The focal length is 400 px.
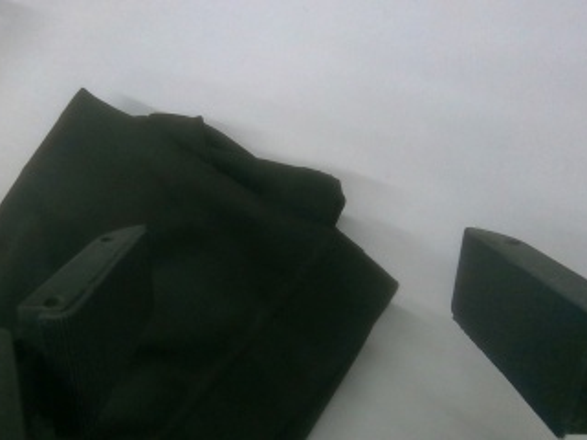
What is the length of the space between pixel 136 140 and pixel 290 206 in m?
0.081

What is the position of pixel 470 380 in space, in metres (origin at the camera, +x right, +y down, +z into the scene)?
(0.057, 0.052, 0.133)

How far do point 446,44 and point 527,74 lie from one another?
0.037m

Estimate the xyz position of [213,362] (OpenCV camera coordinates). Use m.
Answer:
(-0.025, 0.045, 0.123)

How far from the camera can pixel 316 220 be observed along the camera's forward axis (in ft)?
0.430

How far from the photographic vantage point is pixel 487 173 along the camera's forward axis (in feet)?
0.526

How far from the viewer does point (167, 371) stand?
4.98 inches

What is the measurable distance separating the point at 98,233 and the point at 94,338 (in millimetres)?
102

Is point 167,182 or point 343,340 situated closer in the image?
point 343,340

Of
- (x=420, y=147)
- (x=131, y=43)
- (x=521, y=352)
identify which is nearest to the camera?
(x=521, y=352)

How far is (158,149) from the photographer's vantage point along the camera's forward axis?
0.529ft

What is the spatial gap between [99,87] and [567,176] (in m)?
0.244

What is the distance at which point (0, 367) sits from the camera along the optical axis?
0.053 meters

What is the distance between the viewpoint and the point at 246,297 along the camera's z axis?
4.98 inches

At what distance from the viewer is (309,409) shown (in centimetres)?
12.2

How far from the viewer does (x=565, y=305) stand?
0.230 feet

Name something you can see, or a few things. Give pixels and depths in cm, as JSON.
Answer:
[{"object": "garment", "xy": [180, 241], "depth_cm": 14.2}]

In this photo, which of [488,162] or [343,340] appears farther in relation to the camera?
[488,162]
